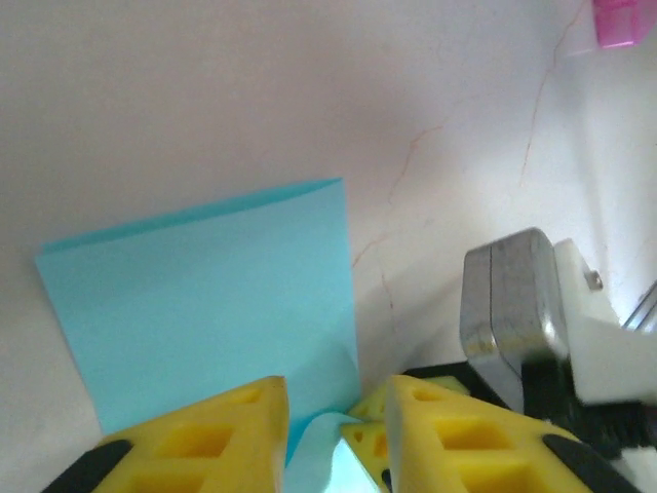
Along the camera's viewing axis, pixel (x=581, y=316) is 3.9 inches out.
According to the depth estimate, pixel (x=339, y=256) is 6.7 inches from the camera.
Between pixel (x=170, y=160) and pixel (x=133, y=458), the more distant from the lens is pixel (x=170, y=160).
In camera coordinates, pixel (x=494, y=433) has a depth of 2.7 inches.
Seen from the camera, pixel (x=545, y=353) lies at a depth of 3.7 inches.
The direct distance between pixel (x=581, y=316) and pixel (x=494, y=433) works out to 1.9 inches.
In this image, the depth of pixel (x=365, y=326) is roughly 7.4 inches.
